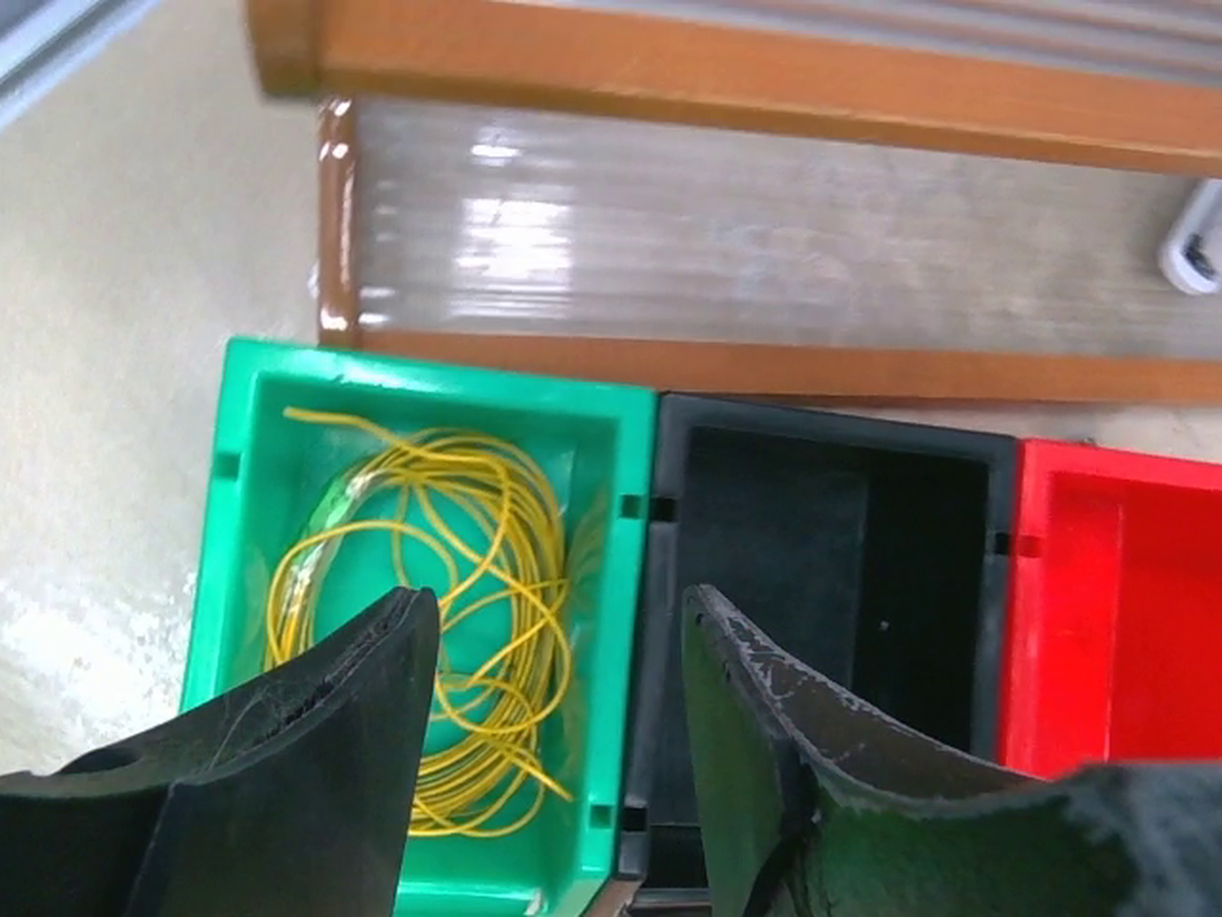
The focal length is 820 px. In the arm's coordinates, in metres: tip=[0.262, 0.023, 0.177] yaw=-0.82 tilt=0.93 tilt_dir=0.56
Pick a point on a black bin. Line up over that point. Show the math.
Black bin: at (833, 514)
Spot straight below the gripper: (475, 565)
Offset right in the image: about 0.143 m
Offset up in the image: about 0.018 m
Image right, in the arm's axes = (cos(yaw), sin(yaw)) = (cos(-0.82), sin(-0.82)) = (0.682, -0.731)
Image up, in the arm's axes = (-sin(yaw), cos(yaw)) = (0.731, 0.682)
Move = offset right * image right + offset up * image up = 0.143 * (0.682, -0.731) + 0.018 * (0.731, 0.682) = (0.111, -0.092) m
Target = tip + move = (0.262, 0.023) + (0.111, -0.092) = (0.373, -0.069) m
Length of the move = sqrt(0.111^2 + (-0.092)^2) = 0.144 m
Already lined up (within 0.02 m)? 0.144 >= 0.02, so no
